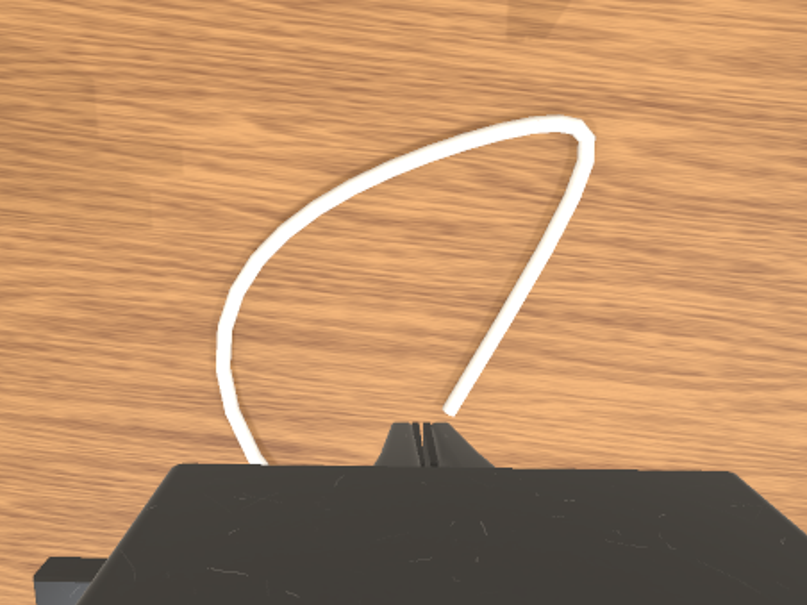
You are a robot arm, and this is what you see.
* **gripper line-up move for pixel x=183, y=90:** 9.0 centimeters left and 9.6 centimeters up.
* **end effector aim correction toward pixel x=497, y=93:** 3.7 centimeters right and 9.4 centimeters up.
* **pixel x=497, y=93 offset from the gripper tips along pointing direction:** 13.6 centimeters.
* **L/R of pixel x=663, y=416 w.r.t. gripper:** Right.
